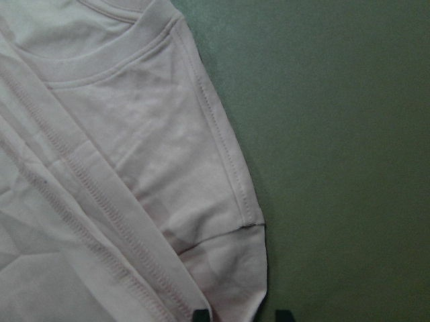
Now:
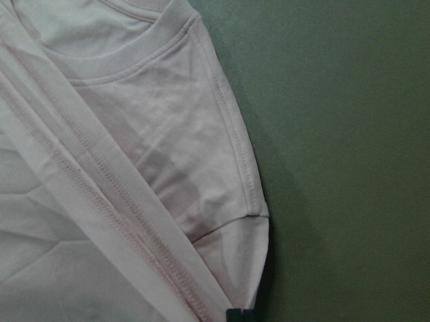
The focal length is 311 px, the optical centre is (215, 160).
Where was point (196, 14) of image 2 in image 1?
[179, 14]
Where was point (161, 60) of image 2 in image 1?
[141, 61]
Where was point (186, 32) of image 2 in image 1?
[168, 33]
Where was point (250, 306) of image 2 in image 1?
out of view
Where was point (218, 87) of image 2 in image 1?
[202, 90]
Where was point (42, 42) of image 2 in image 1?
[16, 43]
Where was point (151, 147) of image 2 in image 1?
[127, 154]
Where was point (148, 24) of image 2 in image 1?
[128, 25]
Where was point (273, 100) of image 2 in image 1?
[260, 104]
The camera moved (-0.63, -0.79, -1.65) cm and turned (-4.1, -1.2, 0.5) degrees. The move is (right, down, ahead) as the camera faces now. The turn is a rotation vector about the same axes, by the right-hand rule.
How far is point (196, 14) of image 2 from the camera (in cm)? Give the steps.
Match in image 1: (179, 14)
Lens distortion: small
Corrected for the turn = (179, 14) rotated by (4.1, 1.2, -0.5) degrees = (183, -13)
Parallax in y = -13 - 14 = -27 px
Pixels from centre = -13 - 160 = -173 px
Depth = (focal length × move down - pixels from centre × move ahead) / parallax = (311 × (-0.79) - (-173) × (-1.65)) / (-27) = (-245.69 - 285.45) / (-27) = -531.14 / (-27) = 19.7 cm
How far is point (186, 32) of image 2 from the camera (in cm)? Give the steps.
Match in image 1: (168, 33)
Lens distortion: small
Corrected for the turn = (168, 33) rotated by (4.1, 1.2, -0.5) degrees = (172, 7)
Parallax in y = 7 - 32 = -25 px
Pixels from centre = 7 - 160 = -153 px
Depth = (focal length × move down - pixels from centre × move ahead) / parallax = (311 × (-0.79) - (-153) × (-1.65)) / (-25) = (-245.69 - 252.45) / (-25) = -498.14 / (-25) = 19.9 cm
